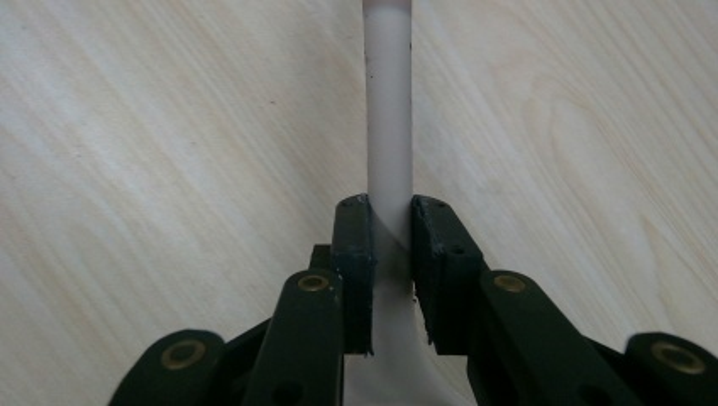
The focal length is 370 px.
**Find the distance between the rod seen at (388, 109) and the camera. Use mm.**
~93 millimetres

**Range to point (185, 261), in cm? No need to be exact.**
~14 centimetres

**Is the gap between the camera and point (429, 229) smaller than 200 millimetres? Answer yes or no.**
yes

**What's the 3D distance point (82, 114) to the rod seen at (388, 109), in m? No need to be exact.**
~0.12 metres

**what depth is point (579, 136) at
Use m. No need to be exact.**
~0.17 metres

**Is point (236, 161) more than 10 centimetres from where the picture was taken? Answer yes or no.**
yes

